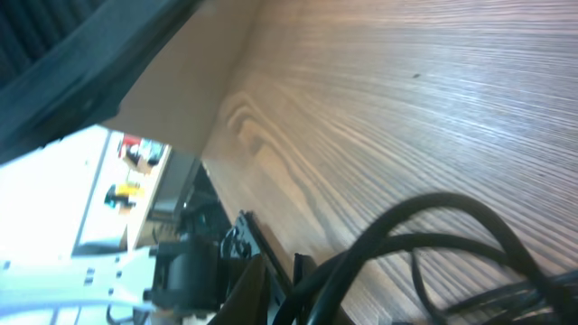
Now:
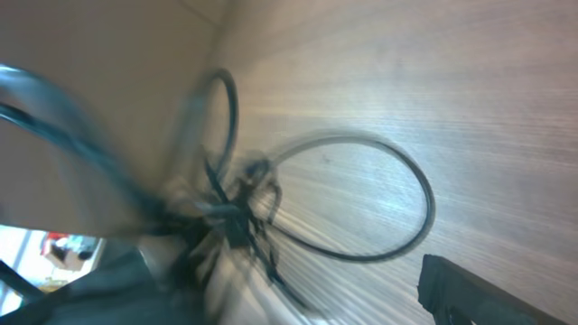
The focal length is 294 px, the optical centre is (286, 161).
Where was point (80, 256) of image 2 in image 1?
[149, 163]
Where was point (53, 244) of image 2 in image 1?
[127, 150]
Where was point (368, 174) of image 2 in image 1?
[471, 95]
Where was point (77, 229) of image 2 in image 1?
[148, 135]
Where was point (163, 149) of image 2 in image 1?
[227, 63]
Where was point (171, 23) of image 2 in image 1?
out of view
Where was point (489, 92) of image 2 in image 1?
out of view
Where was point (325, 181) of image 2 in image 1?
[411, 102]
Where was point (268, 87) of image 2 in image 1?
out of view
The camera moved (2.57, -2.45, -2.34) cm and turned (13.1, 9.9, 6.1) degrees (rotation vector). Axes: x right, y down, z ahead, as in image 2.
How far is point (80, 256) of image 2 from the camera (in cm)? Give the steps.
Same point in image 1: (149, 163)
Lens distortion: small
Corrected for the turn = (149, 163) rotated by (-13.1, -9.9, -6.1) degrees = (79, 255)
Shift in x = 79 - 80 = -1 px, too small to triangulate
Estimated depth ~ 170.2 cm
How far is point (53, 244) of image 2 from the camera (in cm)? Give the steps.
Same point in image 1: (127, 150)
Lens distortion: small
Corrected for the turn = (127, 150) rotated by (-13.1, -9.9, -6.1) degrees = (52, 244)
Shift in x = 52 - 53 = -1 px, too small to triangulate
Estimated depth ~ 175.1 cm
